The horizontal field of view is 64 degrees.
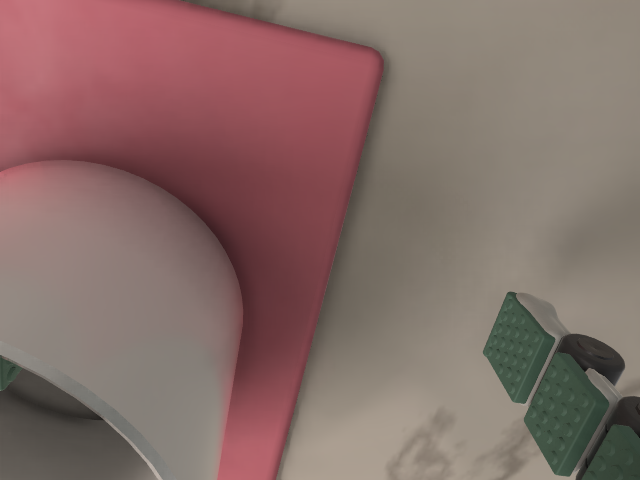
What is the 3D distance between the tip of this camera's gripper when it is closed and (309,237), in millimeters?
26

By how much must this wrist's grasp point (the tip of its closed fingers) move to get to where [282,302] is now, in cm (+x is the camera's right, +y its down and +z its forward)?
(-0.9, 0.9, 3.1)

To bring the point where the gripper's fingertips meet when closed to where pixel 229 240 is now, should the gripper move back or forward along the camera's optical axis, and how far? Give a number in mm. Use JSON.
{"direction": "forward", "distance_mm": 21}

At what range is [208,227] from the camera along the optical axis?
168 mm

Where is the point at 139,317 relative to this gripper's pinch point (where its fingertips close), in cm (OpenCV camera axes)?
(-3.3, 0.3, -4.3)

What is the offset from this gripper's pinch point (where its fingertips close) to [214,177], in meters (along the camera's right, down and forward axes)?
(-0.029, -0.033, 0.012)

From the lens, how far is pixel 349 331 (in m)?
0.192

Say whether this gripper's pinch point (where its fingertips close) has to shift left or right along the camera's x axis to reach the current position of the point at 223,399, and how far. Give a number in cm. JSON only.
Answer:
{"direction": "left", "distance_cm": 2.1}

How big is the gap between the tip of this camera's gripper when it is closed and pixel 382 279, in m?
0.044

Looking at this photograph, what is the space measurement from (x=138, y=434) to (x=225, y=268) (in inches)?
3.20

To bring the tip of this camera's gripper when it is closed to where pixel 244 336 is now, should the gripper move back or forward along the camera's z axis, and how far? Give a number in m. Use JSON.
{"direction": "forward", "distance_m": 0.036}

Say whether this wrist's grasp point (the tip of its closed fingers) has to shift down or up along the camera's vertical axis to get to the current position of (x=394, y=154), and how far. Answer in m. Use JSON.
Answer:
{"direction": "up", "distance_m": 0.041}

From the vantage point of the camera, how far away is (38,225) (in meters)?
0.112

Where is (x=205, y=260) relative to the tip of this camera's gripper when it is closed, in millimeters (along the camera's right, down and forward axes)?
(-30, -7, 2)

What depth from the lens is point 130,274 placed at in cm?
11.5

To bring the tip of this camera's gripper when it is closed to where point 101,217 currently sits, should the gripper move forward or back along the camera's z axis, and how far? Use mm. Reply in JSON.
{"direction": "back", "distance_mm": 22}

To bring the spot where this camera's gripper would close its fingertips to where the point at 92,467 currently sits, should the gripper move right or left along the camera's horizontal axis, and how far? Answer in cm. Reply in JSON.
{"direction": "left", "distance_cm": 7.5}

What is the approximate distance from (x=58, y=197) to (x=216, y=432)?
2.75 inches

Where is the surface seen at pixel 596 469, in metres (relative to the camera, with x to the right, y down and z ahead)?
(0.056, 0.047, 0.104)

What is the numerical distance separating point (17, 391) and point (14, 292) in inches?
5.03
